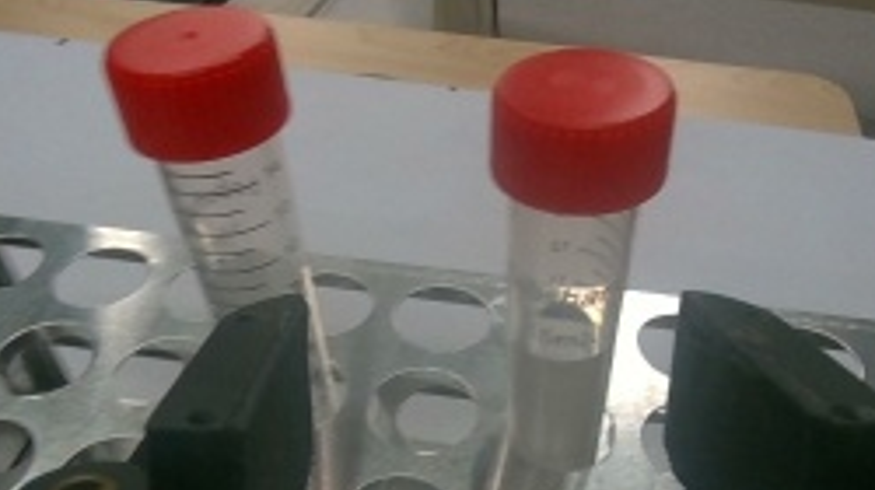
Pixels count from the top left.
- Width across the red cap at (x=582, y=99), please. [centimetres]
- I'd put it at 2.0 cm.
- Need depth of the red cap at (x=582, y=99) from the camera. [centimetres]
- The depth is 8.4 cm.
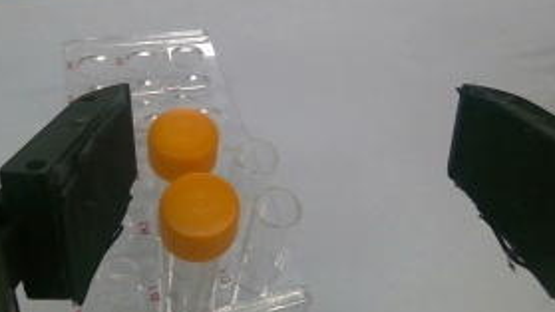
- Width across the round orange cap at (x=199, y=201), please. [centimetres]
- I'd put it at 1.9 cm.
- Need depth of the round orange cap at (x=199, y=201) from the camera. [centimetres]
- The depth is 11.1 cm.
